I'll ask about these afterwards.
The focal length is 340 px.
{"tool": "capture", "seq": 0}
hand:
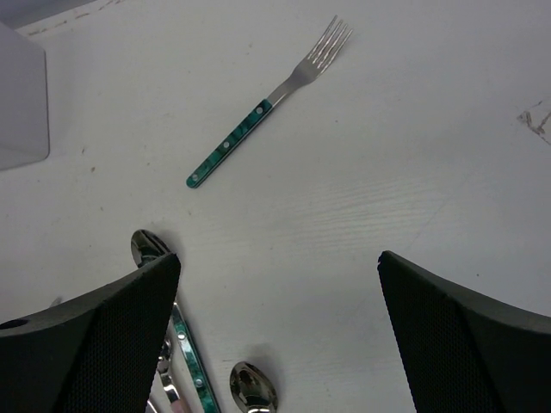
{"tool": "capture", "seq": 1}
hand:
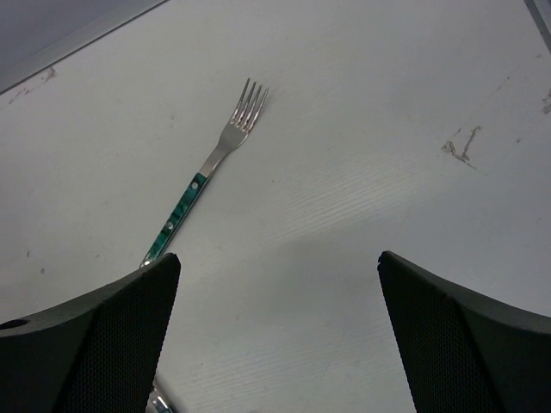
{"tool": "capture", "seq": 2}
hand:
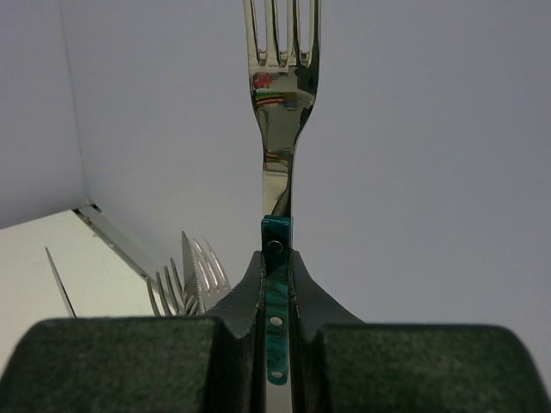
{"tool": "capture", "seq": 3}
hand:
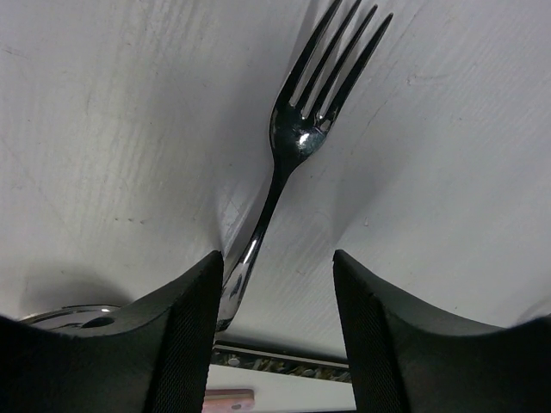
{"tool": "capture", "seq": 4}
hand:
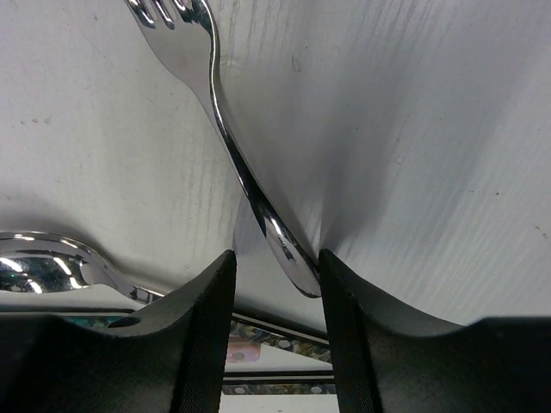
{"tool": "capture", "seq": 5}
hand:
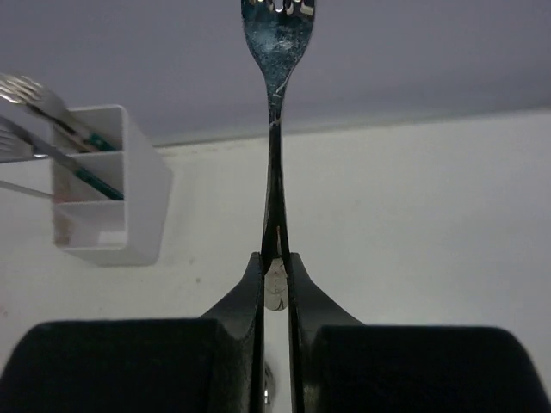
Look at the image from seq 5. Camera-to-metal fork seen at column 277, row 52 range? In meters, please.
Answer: 0.109 m
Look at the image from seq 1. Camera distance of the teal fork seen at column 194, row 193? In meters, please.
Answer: 0.324 m
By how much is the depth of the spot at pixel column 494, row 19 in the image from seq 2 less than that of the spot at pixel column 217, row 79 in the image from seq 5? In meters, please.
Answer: 0.289 m
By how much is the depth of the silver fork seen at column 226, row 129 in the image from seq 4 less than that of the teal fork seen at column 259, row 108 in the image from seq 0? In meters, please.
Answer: 0.206 m
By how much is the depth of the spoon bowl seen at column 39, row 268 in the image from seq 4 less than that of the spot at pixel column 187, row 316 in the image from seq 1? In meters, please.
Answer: 0.193 m
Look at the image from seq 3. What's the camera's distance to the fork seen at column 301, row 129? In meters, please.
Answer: 0.123 m
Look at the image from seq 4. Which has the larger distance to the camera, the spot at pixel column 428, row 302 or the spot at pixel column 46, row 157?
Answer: the spot at pixel column 428, row 302
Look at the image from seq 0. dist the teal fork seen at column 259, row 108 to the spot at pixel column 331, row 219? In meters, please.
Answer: 0.129 m
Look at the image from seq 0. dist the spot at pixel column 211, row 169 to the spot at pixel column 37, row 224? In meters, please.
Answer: 0.227 m
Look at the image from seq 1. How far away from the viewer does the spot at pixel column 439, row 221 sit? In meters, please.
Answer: 0.293 m
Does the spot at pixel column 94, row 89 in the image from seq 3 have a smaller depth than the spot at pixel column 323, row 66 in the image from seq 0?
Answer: yep
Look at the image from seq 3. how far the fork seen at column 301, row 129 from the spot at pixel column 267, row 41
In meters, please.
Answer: 0.031 m
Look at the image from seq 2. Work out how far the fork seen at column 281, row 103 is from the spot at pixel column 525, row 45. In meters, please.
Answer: 0.143 m
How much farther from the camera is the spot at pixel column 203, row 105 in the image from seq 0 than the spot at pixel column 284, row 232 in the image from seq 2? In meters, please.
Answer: 0.229 m
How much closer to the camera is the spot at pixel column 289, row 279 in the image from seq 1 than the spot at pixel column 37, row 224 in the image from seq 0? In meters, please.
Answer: 0.073 m
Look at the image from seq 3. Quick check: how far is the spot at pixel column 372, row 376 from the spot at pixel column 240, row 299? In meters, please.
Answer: 0.096 m
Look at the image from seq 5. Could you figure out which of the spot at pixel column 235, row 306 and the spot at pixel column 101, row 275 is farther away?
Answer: the spot at pixel column 101, row 275
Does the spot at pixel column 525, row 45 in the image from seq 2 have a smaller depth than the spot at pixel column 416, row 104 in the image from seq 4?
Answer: nope
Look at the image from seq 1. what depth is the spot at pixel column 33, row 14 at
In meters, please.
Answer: 0.350 m
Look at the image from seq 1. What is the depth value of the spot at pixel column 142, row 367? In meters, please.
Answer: 0.109 m
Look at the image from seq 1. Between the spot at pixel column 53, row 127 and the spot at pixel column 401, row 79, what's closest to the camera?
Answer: the spot at pixel column 401, row 79
